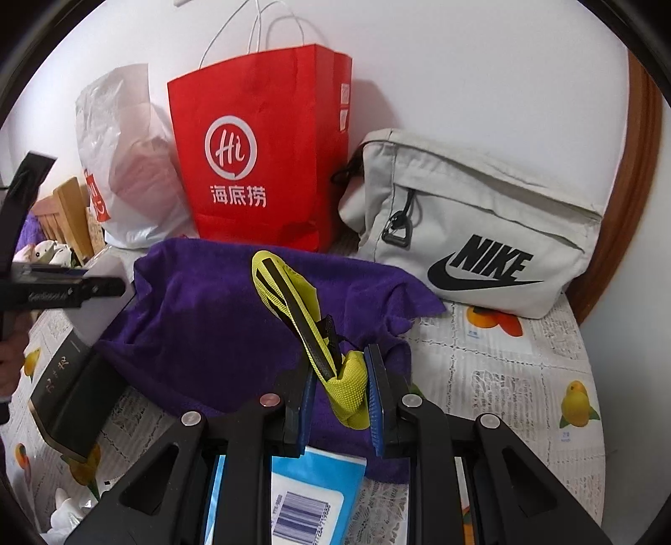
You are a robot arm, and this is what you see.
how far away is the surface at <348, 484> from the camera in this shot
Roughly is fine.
roughly 11 centimetres
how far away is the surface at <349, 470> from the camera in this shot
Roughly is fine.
roughly 12 centimetres
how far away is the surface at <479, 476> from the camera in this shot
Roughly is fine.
roughly 5 centimetres
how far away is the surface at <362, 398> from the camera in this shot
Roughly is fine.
roughly 9 centimetres
